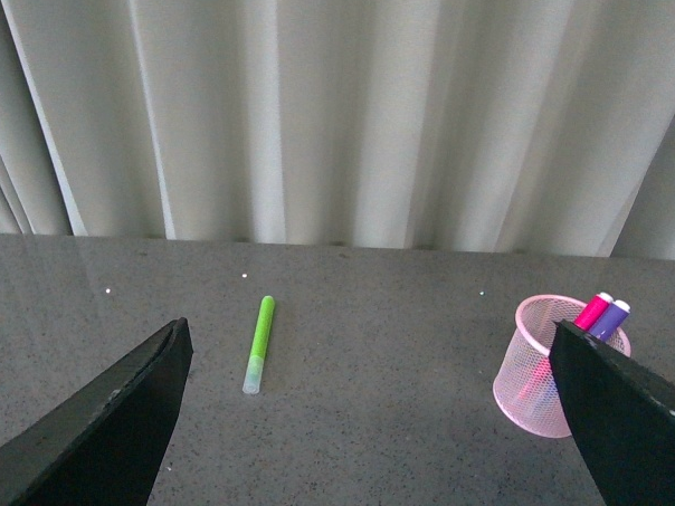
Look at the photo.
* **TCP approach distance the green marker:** 23.4 centimetres
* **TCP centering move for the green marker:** 8.0 centimetres left, 26.1 centimetres down
